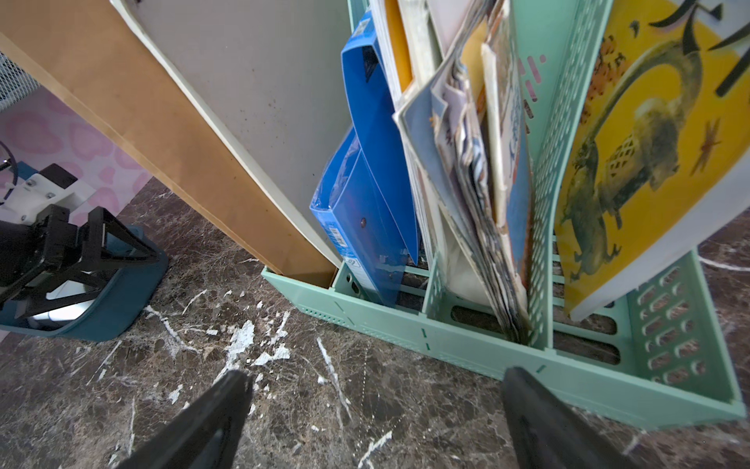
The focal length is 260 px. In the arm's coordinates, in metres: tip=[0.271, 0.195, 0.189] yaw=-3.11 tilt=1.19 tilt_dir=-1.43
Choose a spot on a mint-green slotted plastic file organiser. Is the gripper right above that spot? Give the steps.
Mint-green slotted plastic file organiser: pixel (654, 372)
Going straight down, the gripper lands at: (428, 439)
Gap right in the image: about 0.171 m
Gap up in the image: about 0.032 m
Image right, in the arm's axes = (cos(yaw), sin(yaw)) = (cos(-3.11), sin(-3.11)) = (-1.000, -0.032)
Image up, in the arm's axes = (-sin(yaw), cos(yaw)) = (0.032, -1.000)
Move = gap right * image right + gap up * image up = 0.171 * (-1.000, -0.032) + 0.032 * (0.032, -1.000) = (-0.170, -0.037) m
New position = tip + move = (0.271, 0.195) + (-0.170, -0.037) = (0.101, 0.158) m
Length of the move = sqrt((-0.170)^2 + (-0.037)^2) = 0.174 m
Lined up (within 0.02 m)? 0.174 >= 0.02, so no
